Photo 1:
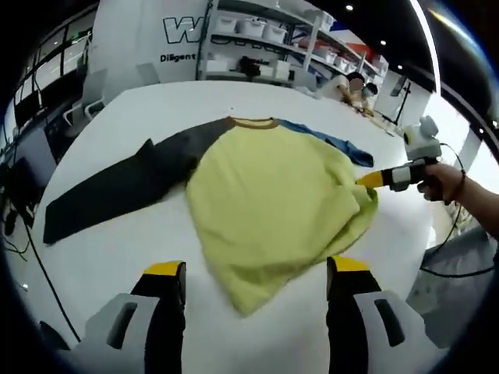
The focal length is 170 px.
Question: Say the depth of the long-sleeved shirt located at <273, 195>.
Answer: About 21.7 cm

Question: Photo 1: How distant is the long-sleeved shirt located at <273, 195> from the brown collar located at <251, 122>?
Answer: About 23.4 cm

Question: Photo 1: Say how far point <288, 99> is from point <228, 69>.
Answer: About 174.7 cm

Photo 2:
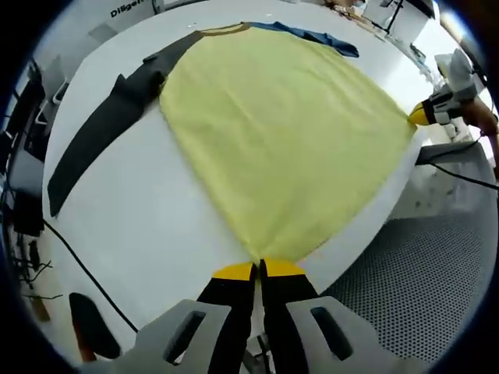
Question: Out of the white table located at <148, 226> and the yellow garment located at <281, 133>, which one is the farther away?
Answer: The yellow garment

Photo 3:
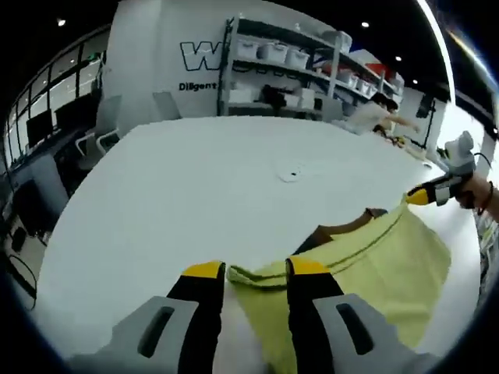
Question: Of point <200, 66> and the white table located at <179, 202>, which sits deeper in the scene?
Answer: Point <200, 66>

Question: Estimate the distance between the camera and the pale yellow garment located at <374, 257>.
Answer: About 15.2 cm

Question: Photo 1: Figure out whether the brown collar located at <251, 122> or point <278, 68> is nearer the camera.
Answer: The brown collar located at <251, 122>

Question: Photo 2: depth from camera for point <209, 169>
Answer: About 14.1 cm

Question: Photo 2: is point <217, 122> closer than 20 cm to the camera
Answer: Yes

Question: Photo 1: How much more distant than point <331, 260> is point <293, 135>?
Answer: About 27.3 cm

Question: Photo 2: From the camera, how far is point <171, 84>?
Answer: About 16.8 cm

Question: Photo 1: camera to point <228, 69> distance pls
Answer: About 185.8 cm

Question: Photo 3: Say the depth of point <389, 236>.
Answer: About 17.7 cm

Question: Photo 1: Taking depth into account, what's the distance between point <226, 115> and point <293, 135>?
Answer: About 17.9 cm

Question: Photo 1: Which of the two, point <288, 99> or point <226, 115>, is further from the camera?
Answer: Point <288, 99>

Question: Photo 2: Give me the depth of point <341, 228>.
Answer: About 13.5 cm

